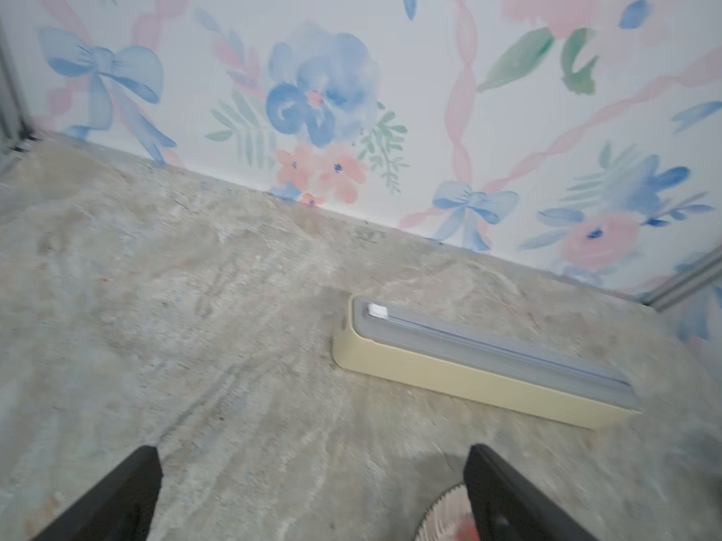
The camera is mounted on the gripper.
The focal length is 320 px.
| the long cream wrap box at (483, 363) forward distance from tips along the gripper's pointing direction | 189 millimeters |
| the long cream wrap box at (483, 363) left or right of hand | Right |
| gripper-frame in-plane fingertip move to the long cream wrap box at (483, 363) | Right: 171 millimeters / down: 133 millimeters |
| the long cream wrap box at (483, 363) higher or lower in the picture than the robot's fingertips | Higher |
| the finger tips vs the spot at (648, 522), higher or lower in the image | Higher |
